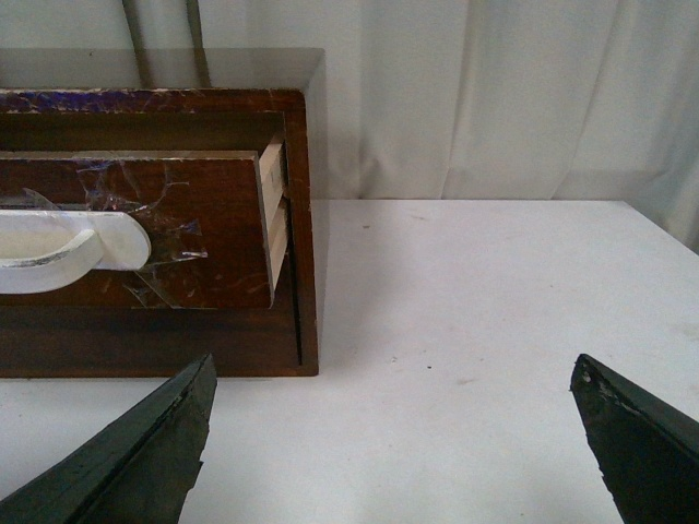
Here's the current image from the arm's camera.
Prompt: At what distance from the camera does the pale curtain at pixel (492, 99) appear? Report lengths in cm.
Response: That's 54.3 cm.

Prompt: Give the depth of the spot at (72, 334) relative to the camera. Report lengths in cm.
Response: 30.9 cm.

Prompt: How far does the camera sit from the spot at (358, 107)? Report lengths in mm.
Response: It's roughly 554 mm from the lens.

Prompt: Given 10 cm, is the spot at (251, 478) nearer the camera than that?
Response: no

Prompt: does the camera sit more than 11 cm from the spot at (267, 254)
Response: yes

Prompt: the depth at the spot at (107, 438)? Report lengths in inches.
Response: 2.8 in, roughly.

